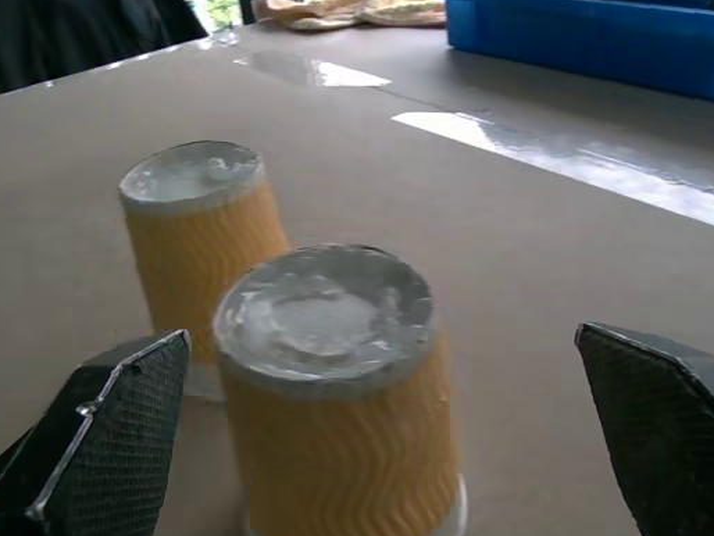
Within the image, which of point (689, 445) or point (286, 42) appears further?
point (286, 42)

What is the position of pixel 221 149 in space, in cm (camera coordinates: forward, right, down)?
(21.1, -5.2, -4.6)

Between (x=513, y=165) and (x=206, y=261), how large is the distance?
23.4 centimetres

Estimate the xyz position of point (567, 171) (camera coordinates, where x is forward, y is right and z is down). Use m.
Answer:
(0.347, 0.131, -0.060)

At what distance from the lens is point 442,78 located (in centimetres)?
50.3

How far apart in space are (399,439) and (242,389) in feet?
0.126

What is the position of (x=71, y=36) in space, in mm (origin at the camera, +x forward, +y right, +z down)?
(972, -517, -419)

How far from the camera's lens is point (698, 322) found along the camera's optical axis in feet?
0.770

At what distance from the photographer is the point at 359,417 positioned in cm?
12.0

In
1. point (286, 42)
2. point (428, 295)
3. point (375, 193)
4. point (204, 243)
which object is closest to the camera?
point (428, 295)

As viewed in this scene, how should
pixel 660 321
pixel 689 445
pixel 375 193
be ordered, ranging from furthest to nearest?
1. pixel 375 193
2. pixel 660 321
3. pixel 689 445

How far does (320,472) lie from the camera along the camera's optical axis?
12.7cm

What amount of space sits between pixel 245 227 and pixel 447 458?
0.103 meters

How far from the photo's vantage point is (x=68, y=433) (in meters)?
0.062

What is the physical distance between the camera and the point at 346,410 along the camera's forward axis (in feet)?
0.389

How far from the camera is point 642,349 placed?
82 mm

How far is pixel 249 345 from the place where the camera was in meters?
0.125

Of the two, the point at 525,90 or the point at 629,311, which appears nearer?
the point at 629,311

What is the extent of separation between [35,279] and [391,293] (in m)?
0.252

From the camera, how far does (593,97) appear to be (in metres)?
0.434

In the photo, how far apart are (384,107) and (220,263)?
301 mm

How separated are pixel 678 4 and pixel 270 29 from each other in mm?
489

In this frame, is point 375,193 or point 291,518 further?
point 375,193
